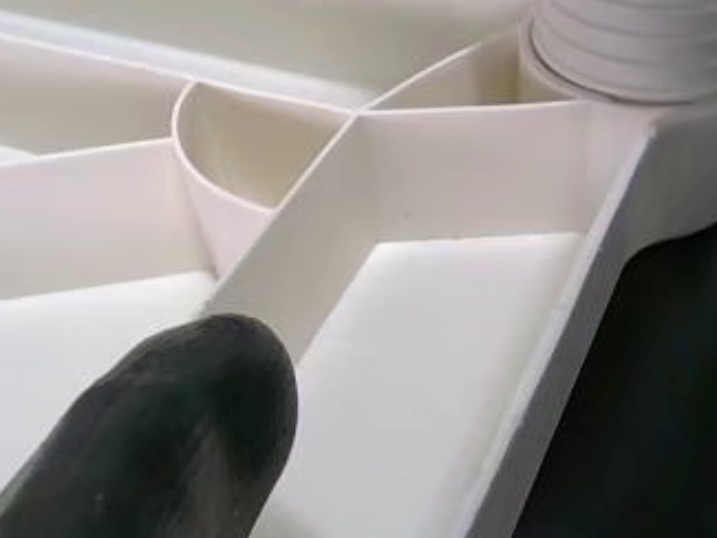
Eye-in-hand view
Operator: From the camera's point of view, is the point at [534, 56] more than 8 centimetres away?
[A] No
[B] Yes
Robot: B
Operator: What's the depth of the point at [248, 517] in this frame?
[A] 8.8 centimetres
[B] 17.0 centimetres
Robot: A
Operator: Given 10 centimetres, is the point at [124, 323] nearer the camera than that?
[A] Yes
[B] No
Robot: B
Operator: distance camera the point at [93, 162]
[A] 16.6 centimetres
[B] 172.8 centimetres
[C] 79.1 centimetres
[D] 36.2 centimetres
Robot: A
